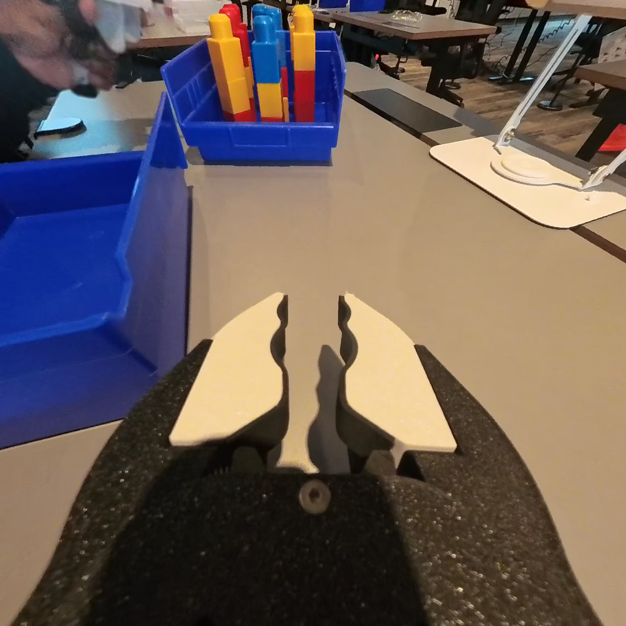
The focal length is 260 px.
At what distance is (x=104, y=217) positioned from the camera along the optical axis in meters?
0.30

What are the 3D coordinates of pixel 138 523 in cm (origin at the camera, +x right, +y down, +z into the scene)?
(-3.0, 3.6, 4.5)

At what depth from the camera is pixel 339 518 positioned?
46mm

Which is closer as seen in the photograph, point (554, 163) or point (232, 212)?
point (232, 212)

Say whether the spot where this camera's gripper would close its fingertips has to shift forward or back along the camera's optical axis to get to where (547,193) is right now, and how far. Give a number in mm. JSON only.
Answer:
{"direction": "forward", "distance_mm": 184}

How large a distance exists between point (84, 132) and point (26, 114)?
0.402ft

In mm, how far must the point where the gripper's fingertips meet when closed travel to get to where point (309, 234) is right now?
159

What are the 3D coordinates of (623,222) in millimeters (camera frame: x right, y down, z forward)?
(350, -102, 296)

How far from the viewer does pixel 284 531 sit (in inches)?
1.74

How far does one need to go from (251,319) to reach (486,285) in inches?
9.00

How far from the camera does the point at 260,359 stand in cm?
8.4

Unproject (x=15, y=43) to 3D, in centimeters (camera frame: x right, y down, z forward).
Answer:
(-31.1, -28.2, 27.5)

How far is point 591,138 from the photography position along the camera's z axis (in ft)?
4.52

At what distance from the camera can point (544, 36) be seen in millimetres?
3923

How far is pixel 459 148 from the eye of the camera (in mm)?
406

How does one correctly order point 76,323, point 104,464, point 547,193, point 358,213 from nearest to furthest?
point 104,464 → point 76,323 → point 358,213 → point 547,193

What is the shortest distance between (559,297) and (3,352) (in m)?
0.35

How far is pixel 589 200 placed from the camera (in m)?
0.32

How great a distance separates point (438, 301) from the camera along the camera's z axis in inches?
8.95

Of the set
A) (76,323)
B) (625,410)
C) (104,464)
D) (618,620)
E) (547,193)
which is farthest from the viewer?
(547,193)

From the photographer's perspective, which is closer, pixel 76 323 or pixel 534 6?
pixel 76 323

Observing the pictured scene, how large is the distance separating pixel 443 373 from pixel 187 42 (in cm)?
205.9

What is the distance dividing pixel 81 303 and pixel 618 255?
0.51m

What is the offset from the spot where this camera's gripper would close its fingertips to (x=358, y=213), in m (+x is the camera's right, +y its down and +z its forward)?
(0.054, -0.105, 0.163)

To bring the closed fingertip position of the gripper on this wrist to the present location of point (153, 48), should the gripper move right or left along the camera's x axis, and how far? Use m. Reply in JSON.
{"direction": "left", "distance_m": 0.851}

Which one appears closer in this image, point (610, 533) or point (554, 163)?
point (610, 533)

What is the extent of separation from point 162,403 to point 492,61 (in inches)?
242.65
